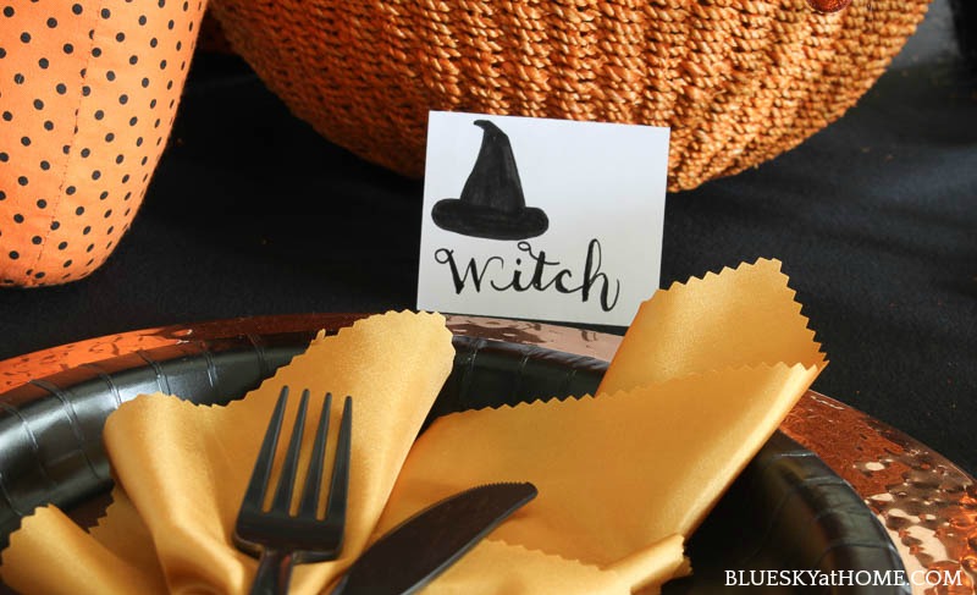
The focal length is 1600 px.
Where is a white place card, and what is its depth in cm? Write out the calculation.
Position in the image: (540, 219)
Opposite edges: (423, 219), (662, 216)
Apparent span = sqrt((662 - 423)**2 + (219 - 216)**2) = 239 px
Actual span ~ 8.9 cm
Depth = focal length * actual span / apparent span = 1600 * 8.9 / 239 = 59.6 cm
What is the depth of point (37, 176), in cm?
55.1
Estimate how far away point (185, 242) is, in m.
0.645
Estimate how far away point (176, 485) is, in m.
0.395
